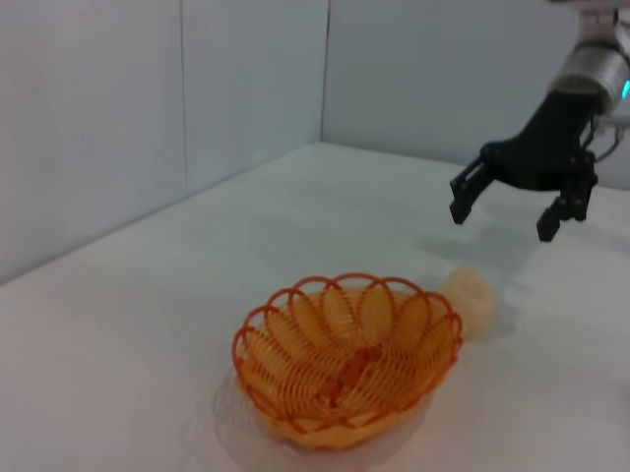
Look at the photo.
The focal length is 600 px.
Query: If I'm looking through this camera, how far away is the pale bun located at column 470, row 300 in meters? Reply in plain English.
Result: Relative to the camera, the pale bun located at column 470, row 300 sits at a depth of 0.490 metres.
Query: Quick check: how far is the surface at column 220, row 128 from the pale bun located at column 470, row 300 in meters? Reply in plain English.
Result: Straight-line distance, the surface at column 220, row 128 to the pale bun located at column 470, row 300: 0.410 metres.
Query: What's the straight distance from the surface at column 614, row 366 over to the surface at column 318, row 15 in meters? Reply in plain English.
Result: A string stretched from the surface at column 614, row 366 to the surface at column 318, row 15 would measure 0.670 metres.
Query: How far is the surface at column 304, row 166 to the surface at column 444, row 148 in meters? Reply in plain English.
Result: The real-world distance between the surface at column 304, row 166 and the surface at column 444, row 148 is approximately 0.232 metres.
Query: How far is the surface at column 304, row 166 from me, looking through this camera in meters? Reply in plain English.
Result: The estimated depth of the surface at column 304, row 166 from the camera is 0.893 metres.
